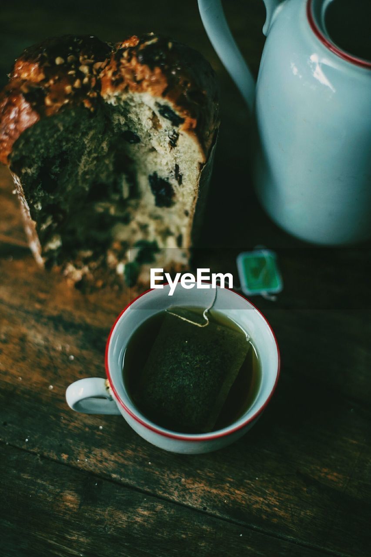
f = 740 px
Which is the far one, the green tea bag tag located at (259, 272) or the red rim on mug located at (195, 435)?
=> the green tea bag tag
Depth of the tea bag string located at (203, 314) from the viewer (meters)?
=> 0.399 m
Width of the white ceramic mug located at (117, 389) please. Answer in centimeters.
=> 10.7 cm
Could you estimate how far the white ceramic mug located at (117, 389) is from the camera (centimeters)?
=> 35.1 cm
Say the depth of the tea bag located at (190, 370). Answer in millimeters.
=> 380 mm
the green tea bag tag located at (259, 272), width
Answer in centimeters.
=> 3.0 cm
